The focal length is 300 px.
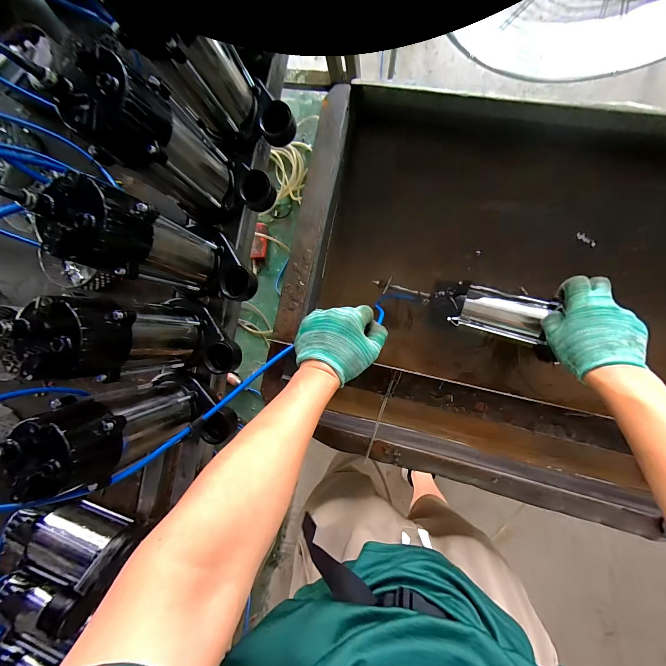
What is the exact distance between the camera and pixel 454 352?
572 mm

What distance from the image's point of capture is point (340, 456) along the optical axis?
71.5 cm

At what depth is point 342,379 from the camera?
15.82 inches

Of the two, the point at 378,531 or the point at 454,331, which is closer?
the point at 378,531

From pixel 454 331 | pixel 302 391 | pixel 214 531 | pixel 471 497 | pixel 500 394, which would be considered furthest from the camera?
pixel 471 497

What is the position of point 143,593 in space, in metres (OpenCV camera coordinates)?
(-0.124, 0.171, 0.199)

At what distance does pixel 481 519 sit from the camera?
117.4 cm

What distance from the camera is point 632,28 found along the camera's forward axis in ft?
2.472

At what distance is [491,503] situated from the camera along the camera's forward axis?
117.4 centimetres

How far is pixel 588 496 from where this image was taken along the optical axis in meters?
0.435

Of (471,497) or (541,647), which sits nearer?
(541,647)

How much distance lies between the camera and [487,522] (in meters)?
1.168

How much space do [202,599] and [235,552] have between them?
0.034 meters

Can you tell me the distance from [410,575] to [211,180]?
601 mm

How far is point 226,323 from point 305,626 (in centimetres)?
42.6

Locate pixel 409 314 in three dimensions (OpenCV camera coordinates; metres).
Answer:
(0.148, -0.035, 0.590)

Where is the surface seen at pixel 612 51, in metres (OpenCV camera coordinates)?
(0.735, -0.742, 0.800)

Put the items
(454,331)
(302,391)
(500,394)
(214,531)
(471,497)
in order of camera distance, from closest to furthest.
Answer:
(214,531) < (302,391) < (500,394) < (454,331) < (471,497)

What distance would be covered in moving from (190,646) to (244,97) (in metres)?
0.624

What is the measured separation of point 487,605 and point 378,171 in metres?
0.683

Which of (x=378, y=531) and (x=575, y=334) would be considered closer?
(x=575, y=334)

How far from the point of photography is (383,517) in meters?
0.490

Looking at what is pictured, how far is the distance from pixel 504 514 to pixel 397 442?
0.991m
